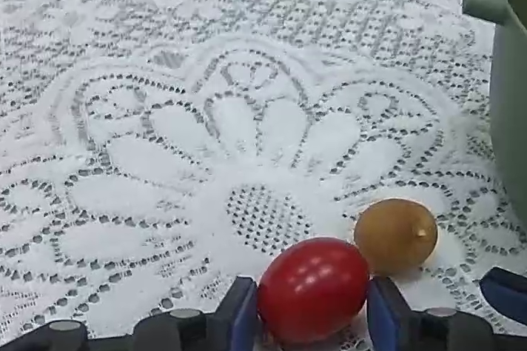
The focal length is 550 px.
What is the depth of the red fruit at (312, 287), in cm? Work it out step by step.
True size ~ 2.7 cm
Edge pixels: (289, 247), (337, 331)
Size in pixels = sqrt((337 - 289)**2 + (331 - 247)**2) = 97 px
Depth = focal length * true size / size in pixels = 550 * 2.7 / 97 = 15.3 cm
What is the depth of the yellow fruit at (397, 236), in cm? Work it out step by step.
True size ~ 2.6 cm
Edge pixels: (378, 201), (415, 268)
Size in pixels = sqrt((415 - 378)**2 + (268 - 201)**2) = 77 px
Depth = focal length * true size / size in pixels = 550 * 2.6 / 77 = 18.6 cm
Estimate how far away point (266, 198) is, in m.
0.211
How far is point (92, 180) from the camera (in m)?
0.203
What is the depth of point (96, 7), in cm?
29.9
